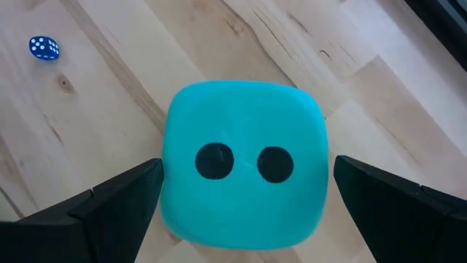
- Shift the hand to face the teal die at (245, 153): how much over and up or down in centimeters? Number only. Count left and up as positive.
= [0.4, 0.7]
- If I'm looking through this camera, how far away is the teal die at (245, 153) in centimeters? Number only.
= 11.1
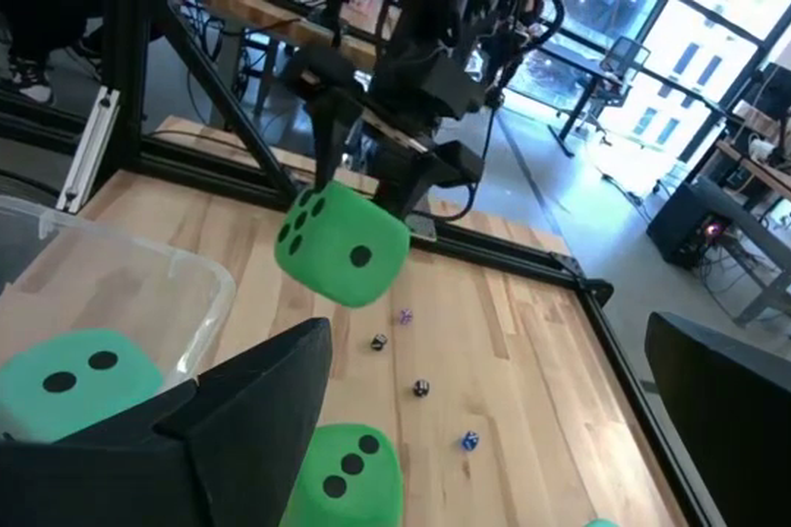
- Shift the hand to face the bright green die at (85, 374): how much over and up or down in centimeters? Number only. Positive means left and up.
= [25.8, -12.6]
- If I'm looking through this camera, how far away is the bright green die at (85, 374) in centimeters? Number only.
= 31.6
